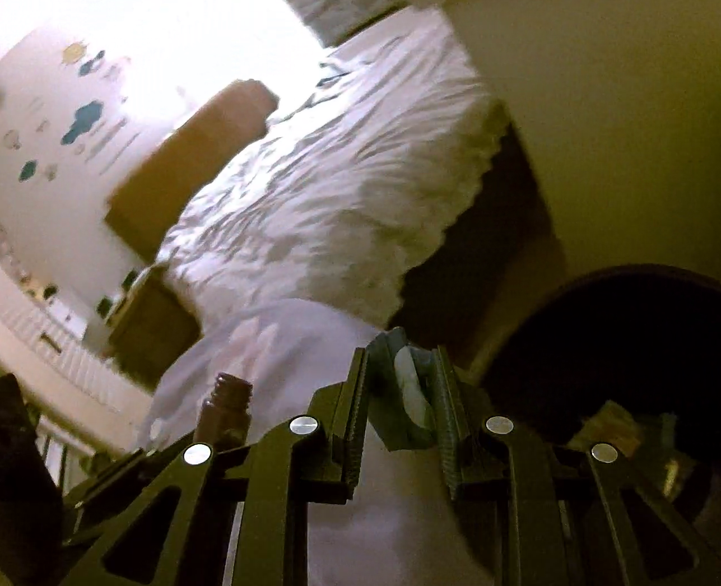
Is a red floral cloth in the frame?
nope
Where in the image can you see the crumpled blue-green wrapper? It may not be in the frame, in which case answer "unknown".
column 410, row 398
